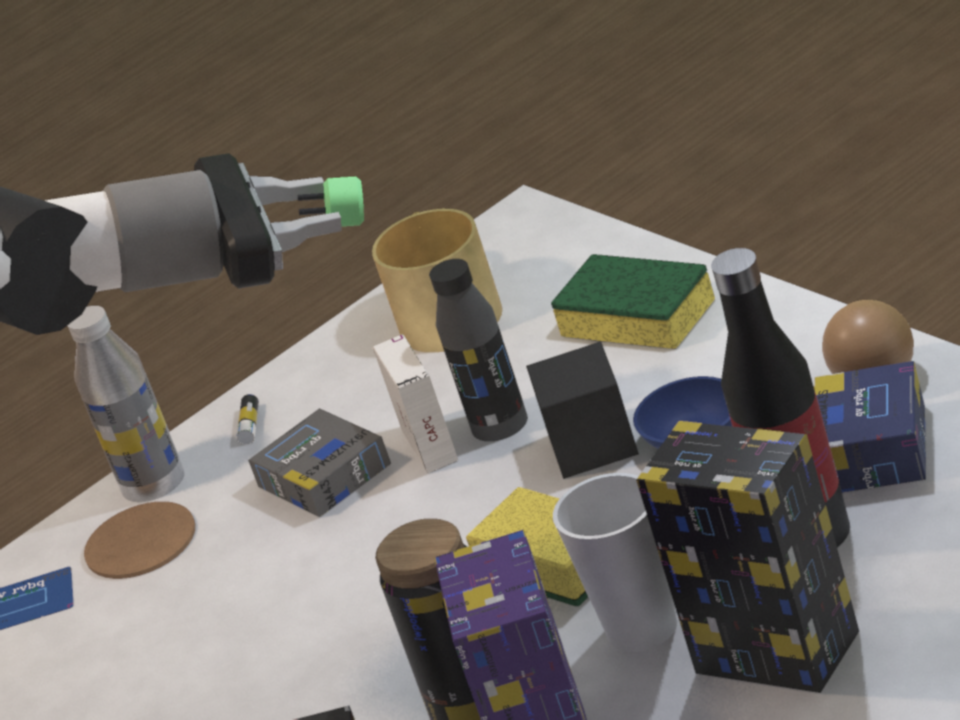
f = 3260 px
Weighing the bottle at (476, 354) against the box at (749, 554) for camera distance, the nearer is the box.
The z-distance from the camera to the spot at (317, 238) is 4.11 m.
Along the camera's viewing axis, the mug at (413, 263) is 2.63 m out.
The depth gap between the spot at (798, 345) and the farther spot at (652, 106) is 1.69 m.
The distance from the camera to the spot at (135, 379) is 2.48 m.
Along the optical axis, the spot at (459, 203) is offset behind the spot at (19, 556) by 1.57 m.
